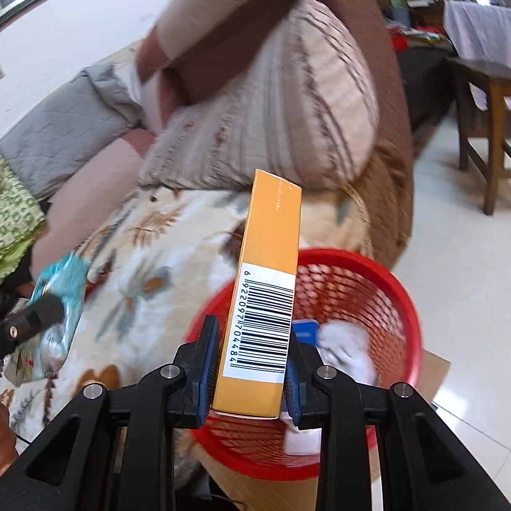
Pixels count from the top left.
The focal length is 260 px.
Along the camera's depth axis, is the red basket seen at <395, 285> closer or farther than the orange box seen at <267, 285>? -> Farther
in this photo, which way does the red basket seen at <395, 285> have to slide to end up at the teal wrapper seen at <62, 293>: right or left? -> Left
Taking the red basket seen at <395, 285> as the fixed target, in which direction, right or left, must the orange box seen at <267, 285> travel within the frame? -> Right
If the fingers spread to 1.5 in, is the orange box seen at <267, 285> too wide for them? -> No
